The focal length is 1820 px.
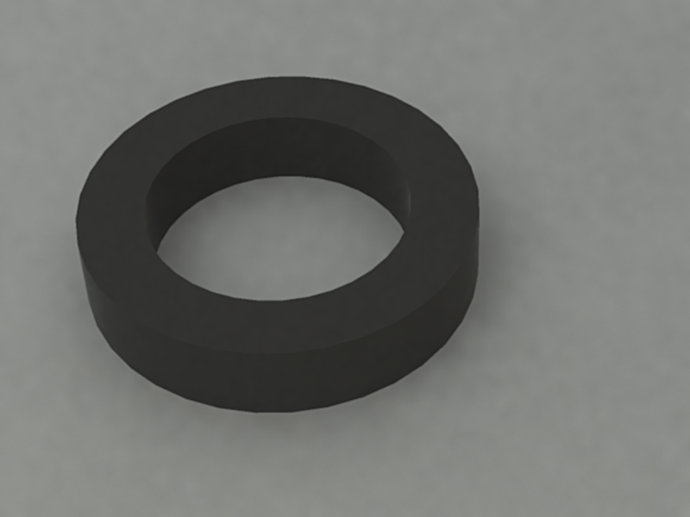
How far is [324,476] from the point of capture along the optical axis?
477 mm

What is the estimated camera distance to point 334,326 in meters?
0.482

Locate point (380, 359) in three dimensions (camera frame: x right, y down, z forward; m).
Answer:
(0.010, 0.027, 0.489)

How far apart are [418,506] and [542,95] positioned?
0.555 feet

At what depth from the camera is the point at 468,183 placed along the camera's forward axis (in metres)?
0.520

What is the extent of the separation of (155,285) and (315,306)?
0.045 meters

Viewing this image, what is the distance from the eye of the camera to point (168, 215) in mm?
543

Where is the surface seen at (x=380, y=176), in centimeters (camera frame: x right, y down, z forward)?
(1.1, -2.5, 54.1)

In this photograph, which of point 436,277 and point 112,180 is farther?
point 112,180

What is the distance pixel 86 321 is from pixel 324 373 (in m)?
0.078

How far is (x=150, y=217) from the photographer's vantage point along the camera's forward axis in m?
0.527

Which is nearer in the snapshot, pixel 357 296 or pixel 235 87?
pixel 357 296

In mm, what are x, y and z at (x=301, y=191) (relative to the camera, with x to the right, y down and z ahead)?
(-13, -20, 555)

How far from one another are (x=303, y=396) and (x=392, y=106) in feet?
0.339

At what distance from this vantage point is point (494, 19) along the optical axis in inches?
24.11

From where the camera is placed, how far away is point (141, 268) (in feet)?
1.641

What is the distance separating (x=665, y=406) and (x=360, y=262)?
0.328 feet

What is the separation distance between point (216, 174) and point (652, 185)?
0.132m

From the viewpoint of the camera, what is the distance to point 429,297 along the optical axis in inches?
19.22

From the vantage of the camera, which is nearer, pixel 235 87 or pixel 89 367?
pixel 89 367

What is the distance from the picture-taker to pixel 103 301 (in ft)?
1.633
